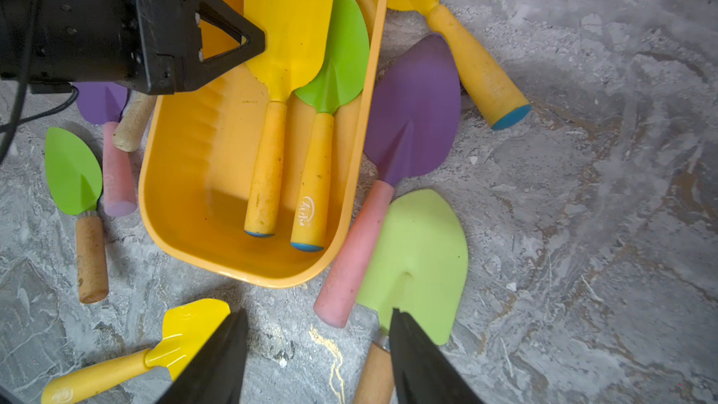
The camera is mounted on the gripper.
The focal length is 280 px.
Which way to the light green shovel at (419, 260) from the tool tip, left or right?
Answer:
right
The gripper must shift which way to line up with the storage box at (156, 166), left or right?
Answer:
left
How far is the light green shovel at (419, 260) in front of your fingers, counting only the gripper's forward direction?
Answer:
around 9.8cm
how far forward along the gripper's pointing direction is the storage box at (156, 166) relative to the finger tips
Answer:
around 14.2cm
